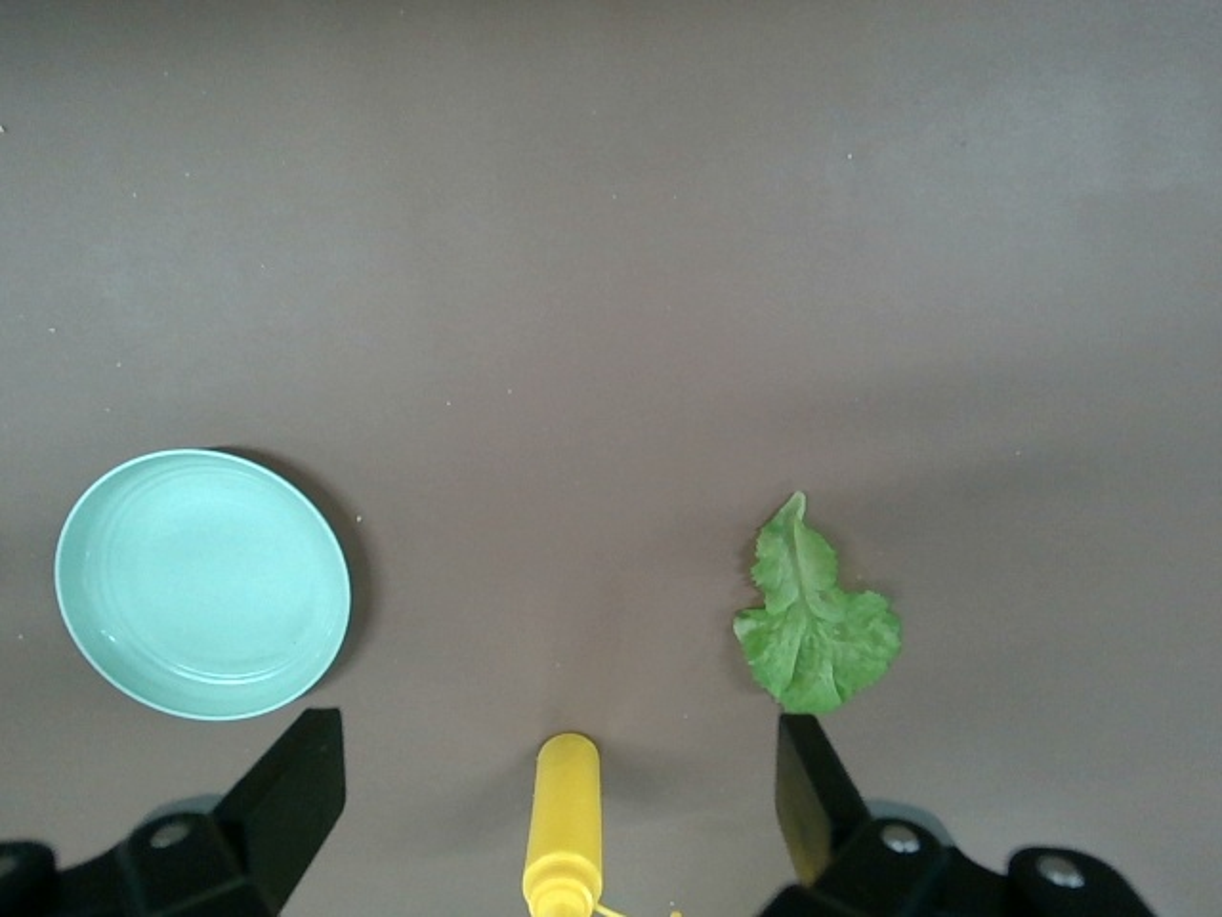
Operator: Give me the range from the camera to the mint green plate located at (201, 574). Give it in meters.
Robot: It's roughly 0.525 meters from the lens.
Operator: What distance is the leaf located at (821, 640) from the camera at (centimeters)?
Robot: 55.1 centimeters, roughly.
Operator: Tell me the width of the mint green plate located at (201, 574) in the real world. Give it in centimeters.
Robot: The mint green plate located at (201, 574): about 19.8 centimeters.
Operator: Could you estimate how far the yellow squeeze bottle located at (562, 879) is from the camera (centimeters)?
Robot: It's about 42.6 centimeters away.
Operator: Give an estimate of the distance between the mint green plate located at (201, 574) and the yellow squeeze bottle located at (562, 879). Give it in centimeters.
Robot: About 32.7 centimeters, straight-line.
